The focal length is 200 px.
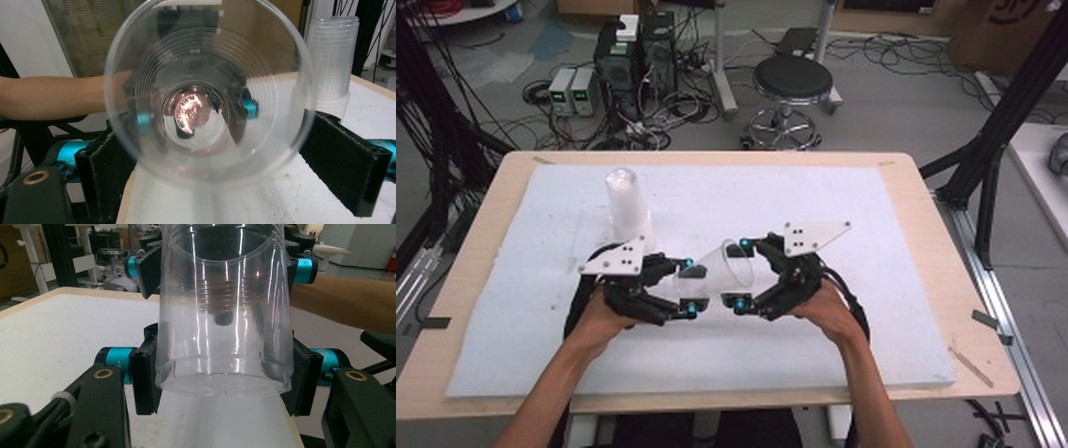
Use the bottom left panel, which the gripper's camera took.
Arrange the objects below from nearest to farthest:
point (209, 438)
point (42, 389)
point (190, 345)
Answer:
point (190, 345) < point (209, 438) < point (42, 389)

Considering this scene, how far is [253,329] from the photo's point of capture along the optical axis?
0.251 ft

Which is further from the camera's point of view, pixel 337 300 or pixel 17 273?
pixel 17 273

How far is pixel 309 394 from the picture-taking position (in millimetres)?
81

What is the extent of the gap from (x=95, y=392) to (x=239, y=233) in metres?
0.078

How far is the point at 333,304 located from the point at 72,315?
18.81 inches

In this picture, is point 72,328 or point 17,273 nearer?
point 72,328

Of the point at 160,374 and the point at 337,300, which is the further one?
the point at 337,300

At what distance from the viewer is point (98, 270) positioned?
8.611ft

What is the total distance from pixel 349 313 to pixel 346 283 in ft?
0.141

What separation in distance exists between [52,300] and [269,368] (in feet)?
1.883

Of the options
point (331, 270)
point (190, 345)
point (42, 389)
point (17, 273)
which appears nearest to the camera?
point (190, 345)

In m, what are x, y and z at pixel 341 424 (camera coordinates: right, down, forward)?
(0.049, 0.030, 0.069)

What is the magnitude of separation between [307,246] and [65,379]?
0.310m

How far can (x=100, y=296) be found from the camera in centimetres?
57.0

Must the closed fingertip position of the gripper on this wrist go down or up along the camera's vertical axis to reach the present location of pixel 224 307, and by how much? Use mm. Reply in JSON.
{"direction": "up", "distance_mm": 18}

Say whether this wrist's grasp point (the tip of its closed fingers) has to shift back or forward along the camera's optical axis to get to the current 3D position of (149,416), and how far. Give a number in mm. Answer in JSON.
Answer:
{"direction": "forward", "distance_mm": 111}

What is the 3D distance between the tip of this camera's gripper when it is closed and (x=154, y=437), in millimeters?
142

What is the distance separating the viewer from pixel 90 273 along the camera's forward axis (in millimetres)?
2442

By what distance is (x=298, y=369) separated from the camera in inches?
3.21

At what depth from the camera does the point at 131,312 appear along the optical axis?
1.523 feet

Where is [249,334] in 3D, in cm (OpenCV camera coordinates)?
(1.9, -0.1, 7.6)

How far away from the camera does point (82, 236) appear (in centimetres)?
231.7

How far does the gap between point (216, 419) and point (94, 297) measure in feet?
1.507

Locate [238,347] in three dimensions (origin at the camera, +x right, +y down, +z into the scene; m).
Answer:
(0.015, 0.004, 0.075)

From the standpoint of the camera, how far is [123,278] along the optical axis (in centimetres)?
200.0

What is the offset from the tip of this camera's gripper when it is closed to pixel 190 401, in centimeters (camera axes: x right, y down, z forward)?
(-2.0, 7.3, 13.5)
